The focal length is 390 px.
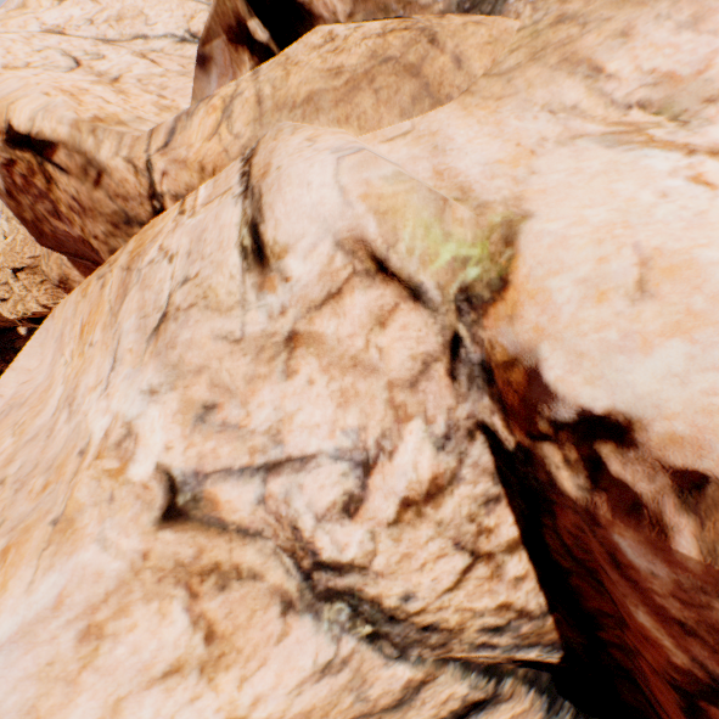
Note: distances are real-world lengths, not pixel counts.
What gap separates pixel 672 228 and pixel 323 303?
3.73 m

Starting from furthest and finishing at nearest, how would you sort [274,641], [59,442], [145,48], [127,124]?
[145,48] → [127,124] → [59,442] → [274,641]

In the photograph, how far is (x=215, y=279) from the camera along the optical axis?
5456 millimetres

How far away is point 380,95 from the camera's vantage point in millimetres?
6988

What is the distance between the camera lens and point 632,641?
4.92 metres

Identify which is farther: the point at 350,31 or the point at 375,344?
the point at 350,31

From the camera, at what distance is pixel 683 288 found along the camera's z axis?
135 inches

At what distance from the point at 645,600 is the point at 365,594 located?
11.0 ft

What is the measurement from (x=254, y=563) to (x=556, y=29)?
30.2 feet

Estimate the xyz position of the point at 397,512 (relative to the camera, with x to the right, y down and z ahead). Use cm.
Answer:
(50, 203, 523)

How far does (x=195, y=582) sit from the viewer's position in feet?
16.6

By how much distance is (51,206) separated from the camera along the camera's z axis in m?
10.6

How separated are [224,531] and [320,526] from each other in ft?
4.14

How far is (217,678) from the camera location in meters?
5.15

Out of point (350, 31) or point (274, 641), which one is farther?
point (350, 31)

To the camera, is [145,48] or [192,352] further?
[145,48]

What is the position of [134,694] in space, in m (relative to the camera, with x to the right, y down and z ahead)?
(-2.74, 4.06, 4.85)

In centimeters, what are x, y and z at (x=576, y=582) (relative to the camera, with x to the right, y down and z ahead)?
(278, 285, 506)

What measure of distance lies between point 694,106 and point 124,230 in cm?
1118

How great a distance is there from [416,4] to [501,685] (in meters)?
12.9

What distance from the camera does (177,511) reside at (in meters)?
5.02

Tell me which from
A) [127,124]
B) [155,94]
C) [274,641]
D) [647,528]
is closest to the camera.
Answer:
[647,528]

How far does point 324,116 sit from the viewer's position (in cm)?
723
